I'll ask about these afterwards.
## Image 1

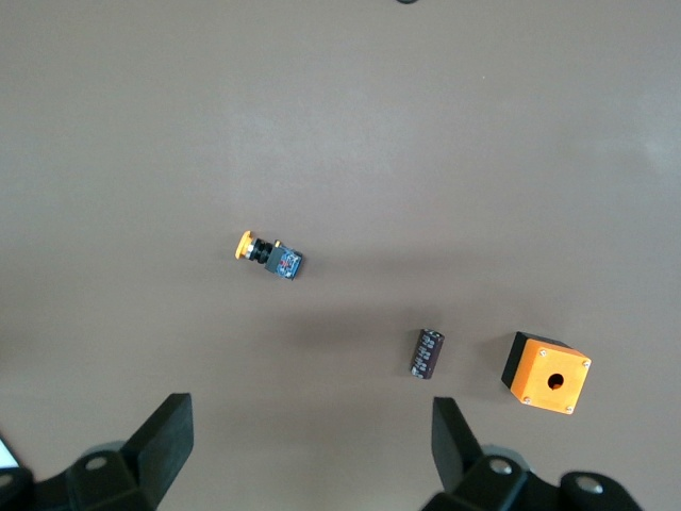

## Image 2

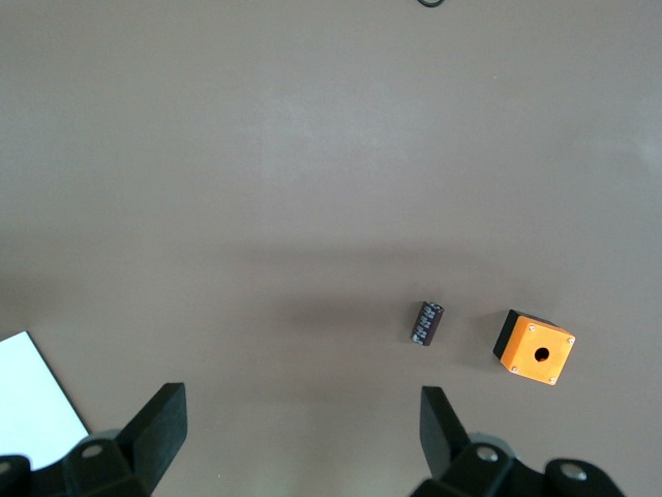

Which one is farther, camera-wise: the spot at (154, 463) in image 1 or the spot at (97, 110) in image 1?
The spot at (97, 110) in image 1

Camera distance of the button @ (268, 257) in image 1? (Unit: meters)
Approximately 0.519 metres

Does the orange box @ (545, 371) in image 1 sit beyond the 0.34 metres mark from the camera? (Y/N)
Y

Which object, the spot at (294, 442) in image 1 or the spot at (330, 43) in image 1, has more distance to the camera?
The spot at (294, 442) in image 1

